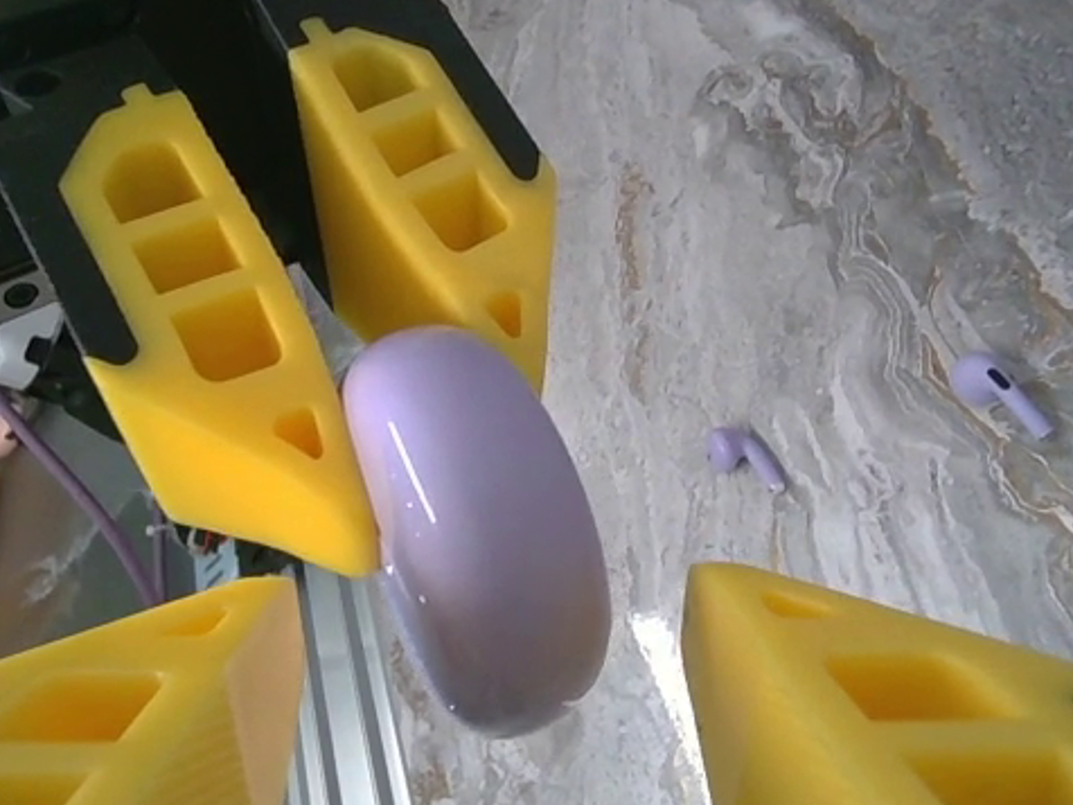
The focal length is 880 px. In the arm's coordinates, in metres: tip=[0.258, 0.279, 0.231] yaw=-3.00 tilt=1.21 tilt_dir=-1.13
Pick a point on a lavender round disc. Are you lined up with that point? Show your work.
Lavender round disc: at (494, 578)
Spot straight below the gripper: (491, 608)
Error right in the picture ≈ 0.007 m
Error up in the picture ≈ 0.000 m
Picture right, in the arm's axes = (cos(yaw), sin(yaw)) = (cos(-3.00), sin(-3.00)) = (-0.990, -0.141)
Picture up, in the arm's axes = (-sin(yaw), cos(yaw)) = (0.141, -0.990)
Move = error right × picture right + error up × picture up = 0.007 × (-0.990, -0.141) + 0.000 × (0.141, -0.990) = (-0.007, -0.001) m
Goal = tip + move = (0.258, 0.279) + (-0.007, -0.001) = (0.251, 0.278) m
Distance to move = √((-0.007)² + (-0.001)²) = 0.007 m
Lined up (within 0.02 m)? 0.007 < 0.02, so yes
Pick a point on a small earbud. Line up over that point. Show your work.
Small earbud: at (981, 382)
Spot straight below the gripper: (491, 608)
Error right in the picture ≈ 0.032 m
Error up in the picture ≈ 0.106 m
Picture right, in the arm's axes = (cos(yaw), sin(yaw)) = (cos(-3.00), sin(-3.00)) = (-0.990, -0.141)
Picture up, in the arm's axes = (-sin(yaw), cos(yaw)) = (0.141, -0.990)
Move = error right × picture right + error up × picture up = 0.032 × (-0.990, -0.141) + 0.106 × (0.141, -0.990) = (-0.017, -0.109) m
Goal = tip + move = (0.258, 0.279) + (-0.017, -0.109) = (0.241, 0.170) m
Distance to move = √((-0.017)² + (-0.109)²) = 0.110 m
Lined up before the move (within 0.02 m)? 0.110 ≥ 0.02, so no
